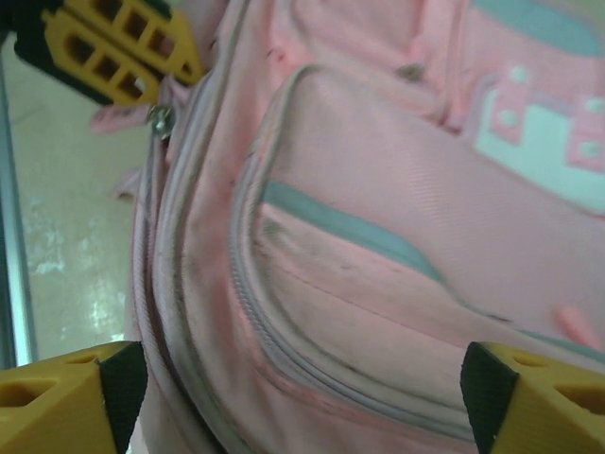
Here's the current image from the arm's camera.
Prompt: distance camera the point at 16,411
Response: 2.4in

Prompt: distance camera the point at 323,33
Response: 8.8in

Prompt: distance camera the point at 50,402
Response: 2.5in

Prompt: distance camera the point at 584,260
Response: 8.5in

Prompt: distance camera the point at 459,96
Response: 10.0in

